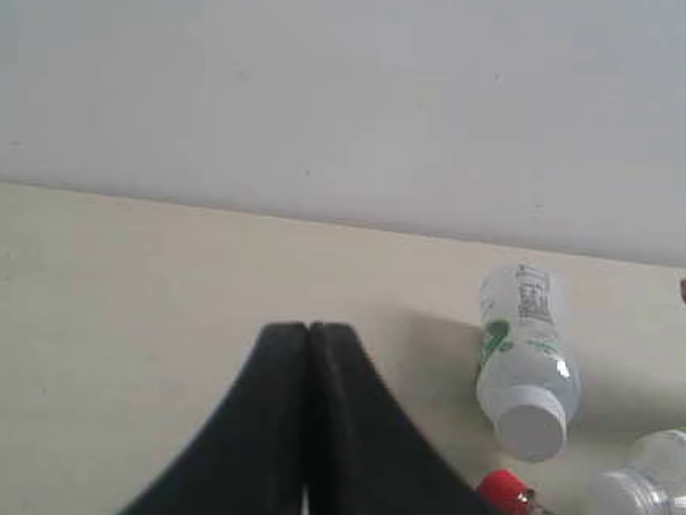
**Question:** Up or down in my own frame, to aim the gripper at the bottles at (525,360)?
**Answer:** down

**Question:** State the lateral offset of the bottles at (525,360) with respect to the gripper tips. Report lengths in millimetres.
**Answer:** right: 126 millimeters

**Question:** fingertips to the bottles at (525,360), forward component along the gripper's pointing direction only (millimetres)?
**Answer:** roughly 299 millimeters

